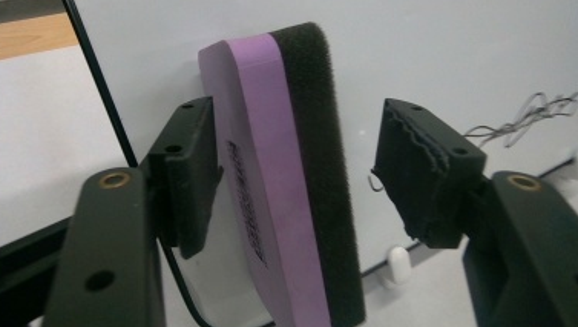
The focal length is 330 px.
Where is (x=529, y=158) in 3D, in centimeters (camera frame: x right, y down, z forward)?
(16.0, -0.3, 22.5)

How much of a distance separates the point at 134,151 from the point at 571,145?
28.5 cm

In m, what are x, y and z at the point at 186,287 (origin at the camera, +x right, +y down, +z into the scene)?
(-0.044, 0.053, 0.142)

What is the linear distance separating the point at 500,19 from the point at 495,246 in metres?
0.168

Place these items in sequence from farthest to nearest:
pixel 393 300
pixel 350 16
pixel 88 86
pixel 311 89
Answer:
pixel 88 86, pixel 393 300, pixel 350 16, pixel 311 89

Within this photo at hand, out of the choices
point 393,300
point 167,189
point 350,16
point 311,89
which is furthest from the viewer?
point 393,300

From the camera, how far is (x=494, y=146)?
208 millimetres

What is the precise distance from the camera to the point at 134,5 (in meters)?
0.112

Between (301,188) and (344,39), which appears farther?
(344,39)

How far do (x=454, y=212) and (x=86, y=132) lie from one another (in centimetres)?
26.2

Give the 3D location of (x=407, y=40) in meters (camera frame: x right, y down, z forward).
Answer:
(0.058, -0.060, 0.163)

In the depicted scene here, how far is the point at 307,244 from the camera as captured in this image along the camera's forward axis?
10.9cm

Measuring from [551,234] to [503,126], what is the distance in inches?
6.75

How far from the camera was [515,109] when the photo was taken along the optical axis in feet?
0.684

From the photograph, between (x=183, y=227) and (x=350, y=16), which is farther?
(x=350, y=16)

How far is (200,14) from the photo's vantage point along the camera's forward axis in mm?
121

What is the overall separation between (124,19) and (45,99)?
0.212m

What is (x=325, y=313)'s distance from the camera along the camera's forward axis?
4.58 inches

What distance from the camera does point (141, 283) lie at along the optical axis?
5.2 centimetres

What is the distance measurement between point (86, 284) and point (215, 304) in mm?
108

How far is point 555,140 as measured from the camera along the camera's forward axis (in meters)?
0.233

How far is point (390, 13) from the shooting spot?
156 millimetres

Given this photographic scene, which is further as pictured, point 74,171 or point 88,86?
point 88,86
